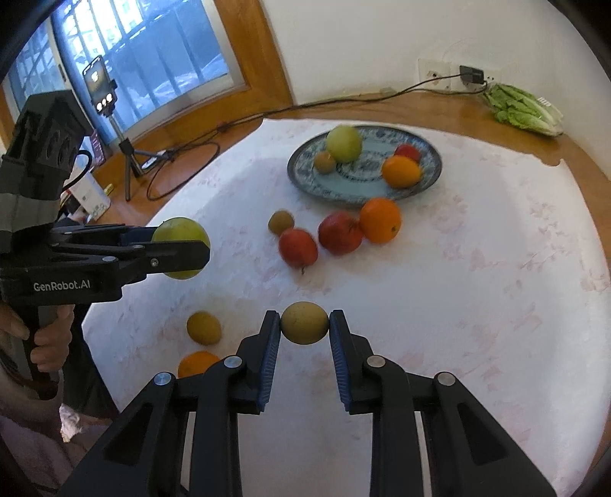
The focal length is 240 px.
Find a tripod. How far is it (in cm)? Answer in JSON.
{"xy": [126, 148], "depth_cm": 41.3}
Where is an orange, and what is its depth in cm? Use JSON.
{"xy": [197, 363], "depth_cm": 12.6}
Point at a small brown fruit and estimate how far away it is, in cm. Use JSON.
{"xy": [281, 222], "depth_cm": 20.4}
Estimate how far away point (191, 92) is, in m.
0.530
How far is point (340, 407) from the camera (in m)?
0.120
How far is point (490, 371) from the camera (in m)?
0.103
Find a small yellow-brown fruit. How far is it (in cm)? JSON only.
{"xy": [304, 322], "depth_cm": 11.2}
